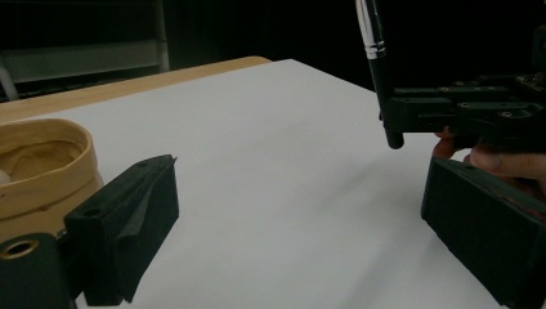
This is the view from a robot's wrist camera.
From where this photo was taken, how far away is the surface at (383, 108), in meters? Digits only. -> 0.196
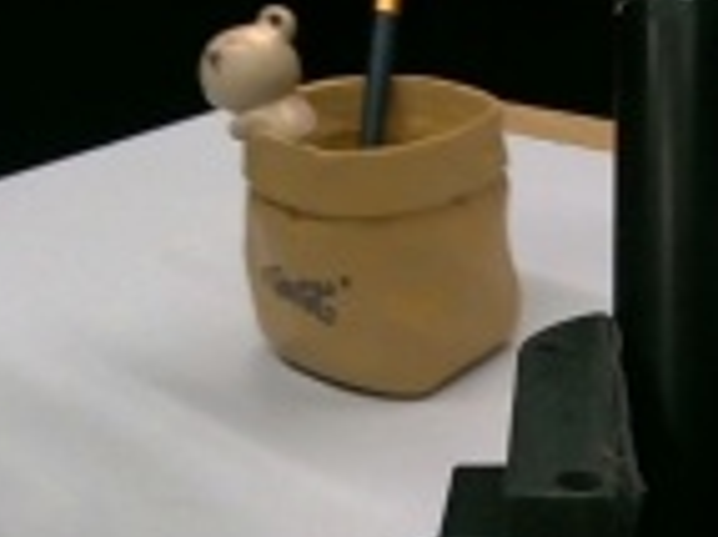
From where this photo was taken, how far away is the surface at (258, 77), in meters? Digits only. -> 0.317
